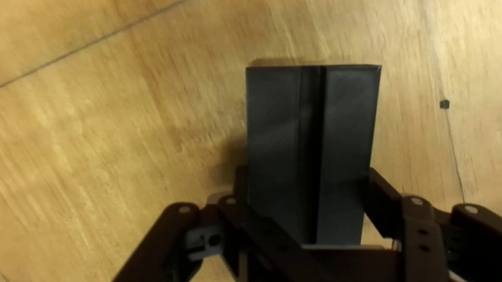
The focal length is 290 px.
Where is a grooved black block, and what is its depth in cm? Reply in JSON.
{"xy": [312, 102], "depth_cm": 14.6}
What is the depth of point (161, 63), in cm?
15.8
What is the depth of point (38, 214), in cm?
18.5
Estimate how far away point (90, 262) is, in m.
0.19
